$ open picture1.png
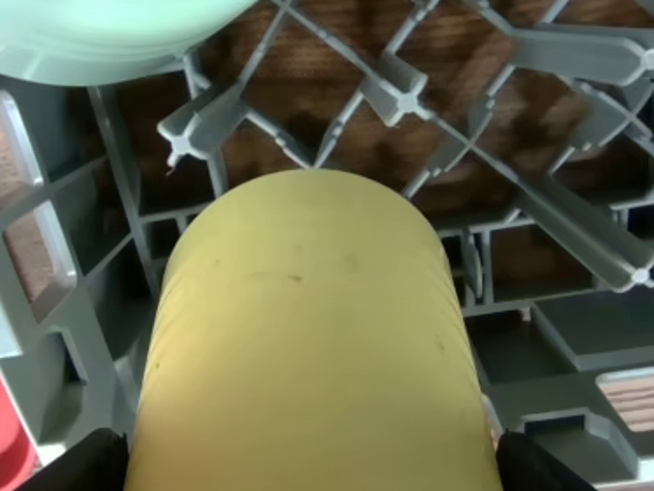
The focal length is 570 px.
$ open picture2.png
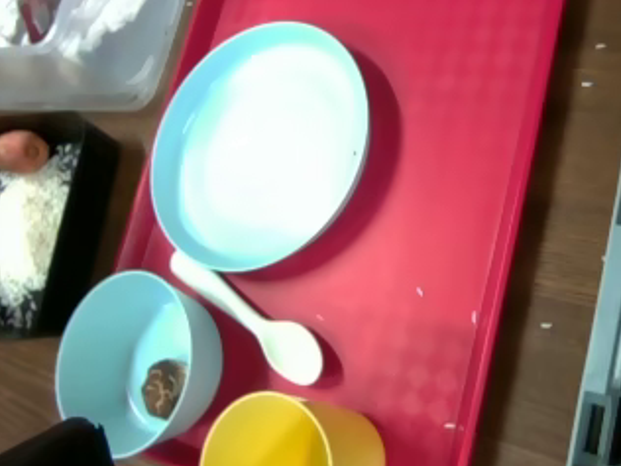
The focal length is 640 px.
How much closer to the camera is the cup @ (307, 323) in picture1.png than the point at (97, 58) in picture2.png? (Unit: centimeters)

41.7

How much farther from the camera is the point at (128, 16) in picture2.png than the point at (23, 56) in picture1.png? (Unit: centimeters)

41.3

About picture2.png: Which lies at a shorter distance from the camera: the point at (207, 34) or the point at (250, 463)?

point at (250, 463)

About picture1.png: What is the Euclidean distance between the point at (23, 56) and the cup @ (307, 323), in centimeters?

8.3

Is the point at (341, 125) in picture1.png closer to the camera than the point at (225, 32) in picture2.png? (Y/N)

Y

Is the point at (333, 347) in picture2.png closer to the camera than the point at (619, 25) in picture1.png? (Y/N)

N

